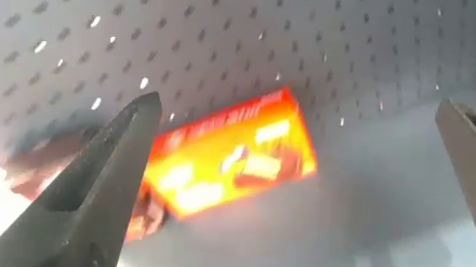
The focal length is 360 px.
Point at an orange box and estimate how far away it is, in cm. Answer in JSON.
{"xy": [238, 151], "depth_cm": 35.1}
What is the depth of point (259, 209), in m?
0.39
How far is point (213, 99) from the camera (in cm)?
34.0
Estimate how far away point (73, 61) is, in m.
0.28
